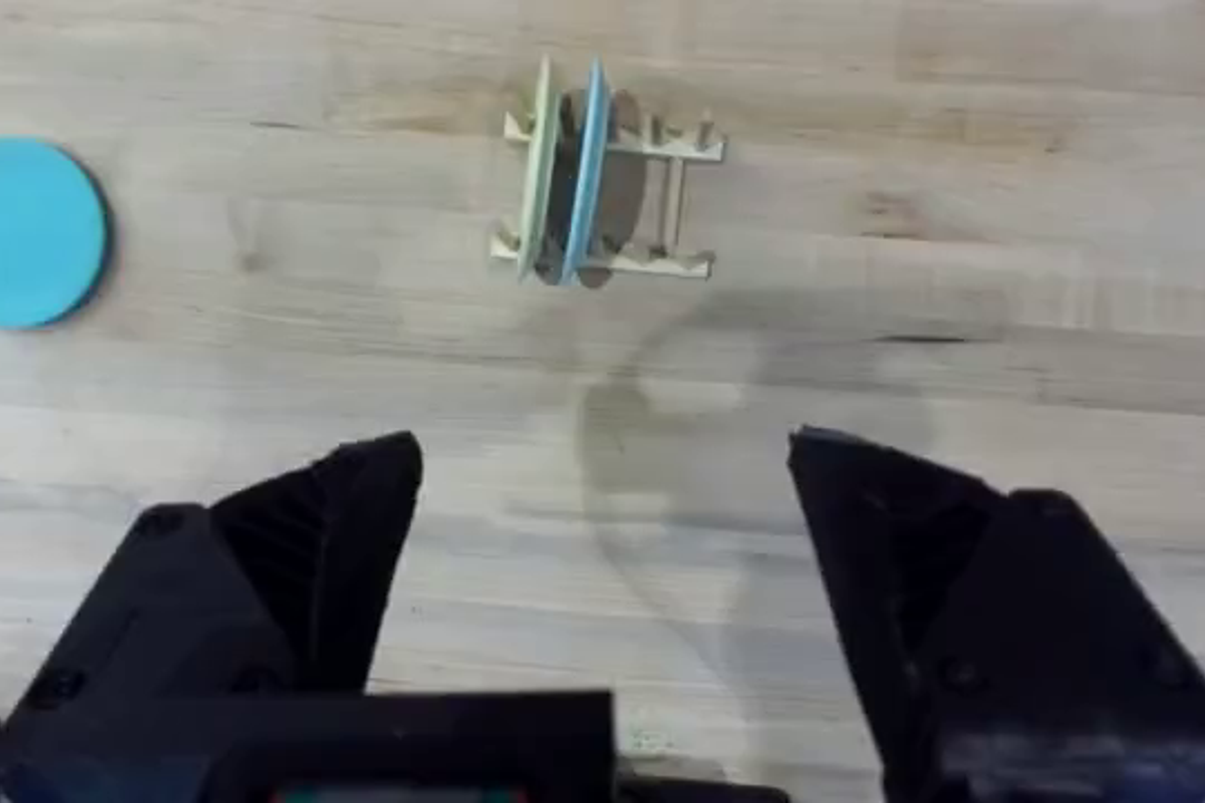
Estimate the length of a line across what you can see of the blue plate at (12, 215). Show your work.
Physical span ≈ 11.4 cm
Edge pixels: (13, 139), (13, 326)
Span in pixels = 326 − 139 = 187 px
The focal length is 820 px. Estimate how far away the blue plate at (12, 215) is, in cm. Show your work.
Depth = focal length × physical span / span in pixels = 820 × 11.4 / 187 = 50.0 cm
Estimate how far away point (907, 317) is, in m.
0.480
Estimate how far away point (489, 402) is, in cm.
49.4
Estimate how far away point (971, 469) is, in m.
0.483
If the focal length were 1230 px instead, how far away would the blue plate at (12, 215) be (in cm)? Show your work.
Depth = focal length × physical span / span in pixels = 1230 × 11.4 / 187 = 75.0 cm
